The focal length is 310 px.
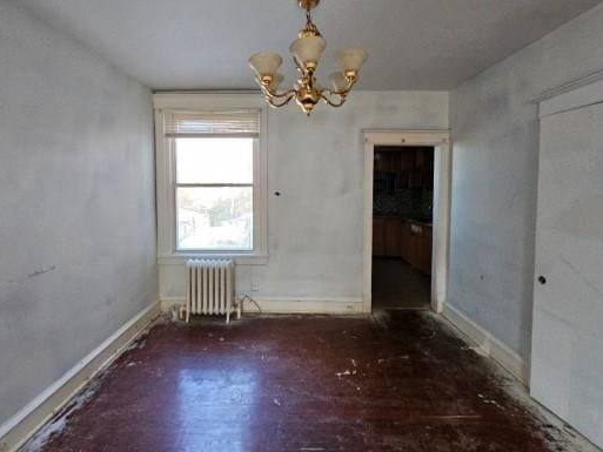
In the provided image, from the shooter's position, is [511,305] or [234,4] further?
[511,305]

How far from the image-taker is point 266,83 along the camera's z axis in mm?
1651

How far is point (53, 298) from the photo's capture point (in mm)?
2063

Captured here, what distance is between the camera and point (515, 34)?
2.18 metres

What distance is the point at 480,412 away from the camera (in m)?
2.20

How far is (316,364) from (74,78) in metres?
2.99

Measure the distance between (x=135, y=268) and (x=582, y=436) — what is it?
3.72m

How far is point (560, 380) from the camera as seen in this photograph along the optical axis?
215 centimetres

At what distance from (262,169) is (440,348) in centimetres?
260

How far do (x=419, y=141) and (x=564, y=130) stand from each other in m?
1.66

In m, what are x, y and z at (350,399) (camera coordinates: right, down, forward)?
(0.34, 1.23, 2.28)

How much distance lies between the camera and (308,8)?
1.69m

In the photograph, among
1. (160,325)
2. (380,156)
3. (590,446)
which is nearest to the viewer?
(590,446)

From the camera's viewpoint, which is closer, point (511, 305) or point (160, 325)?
point (511, 305)

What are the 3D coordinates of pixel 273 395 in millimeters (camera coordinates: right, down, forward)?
(-213, 1218, 2300)

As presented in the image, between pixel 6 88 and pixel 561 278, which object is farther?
pixel 561 278

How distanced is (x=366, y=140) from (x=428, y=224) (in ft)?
8.05

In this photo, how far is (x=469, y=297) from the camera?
3.28 metres

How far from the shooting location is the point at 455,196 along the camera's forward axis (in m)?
3.53

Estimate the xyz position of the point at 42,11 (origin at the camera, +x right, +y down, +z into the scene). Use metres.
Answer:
(-1.63, -1.36, 1.78)

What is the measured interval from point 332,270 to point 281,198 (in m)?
1.06

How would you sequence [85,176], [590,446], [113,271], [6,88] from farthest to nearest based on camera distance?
[113,271]
[85,176]
[590,446]
[6,88]

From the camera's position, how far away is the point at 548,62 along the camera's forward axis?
86.1 inches
